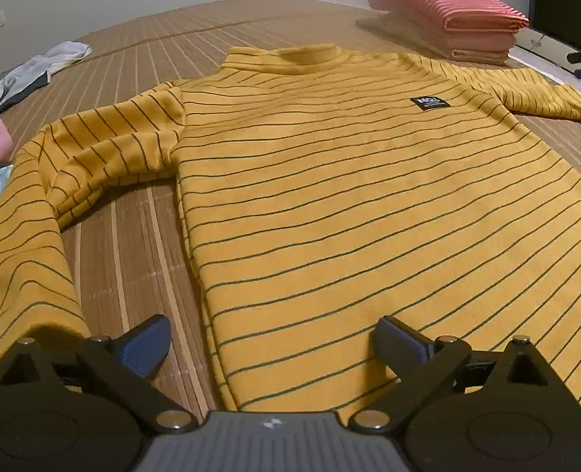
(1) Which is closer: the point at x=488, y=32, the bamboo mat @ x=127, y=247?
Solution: the bamboo mat @ x=127, y=247
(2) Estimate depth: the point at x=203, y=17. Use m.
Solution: 0.857 metres
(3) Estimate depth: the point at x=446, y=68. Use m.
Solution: 0.337 metres
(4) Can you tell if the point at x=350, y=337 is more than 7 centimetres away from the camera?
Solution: yes
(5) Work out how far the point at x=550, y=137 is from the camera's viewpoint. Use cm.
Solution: 30.6 centimetres
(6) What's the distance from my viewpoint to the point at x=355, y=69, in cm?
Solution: 34.6 centimetres
